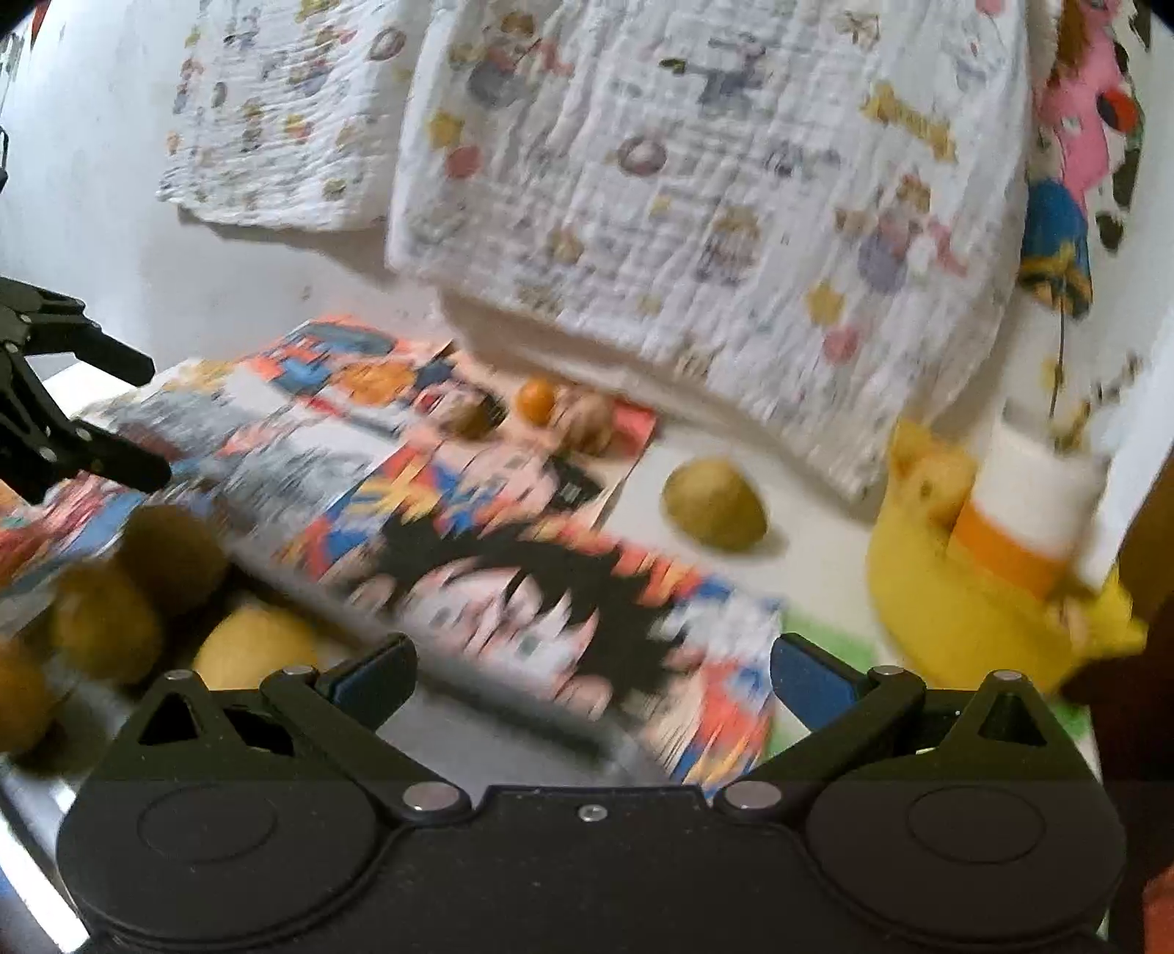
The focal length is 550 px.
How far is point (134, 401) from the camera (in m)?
0.314
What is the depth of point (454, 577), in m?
0.282
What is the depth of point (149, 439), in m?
0.290
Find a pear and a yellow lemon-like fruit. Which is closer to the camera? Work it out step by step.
Pear: pixel (716, 503), depth: about 32.6 cm
Yellow lemon-like fruit: pixel (254, 646), depth: about 16.0 cm
Depths: 16.0 < 32.6
Closer: yellow lemon-like fruit
